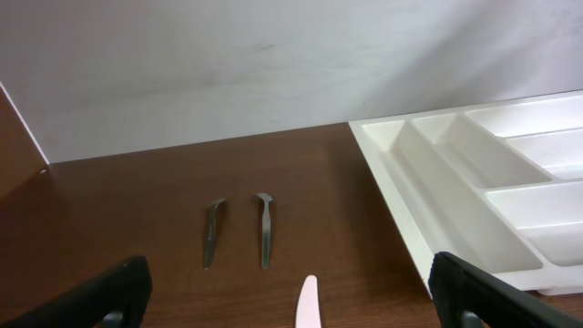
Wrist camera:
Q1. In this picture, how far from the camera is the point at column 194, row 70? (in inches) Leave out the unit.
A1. 22.3

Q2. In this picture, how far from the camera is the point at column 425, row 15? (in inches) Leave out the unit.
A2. 20.9

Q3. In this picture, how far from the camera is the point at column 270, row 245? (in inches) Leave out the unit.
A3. 13.4

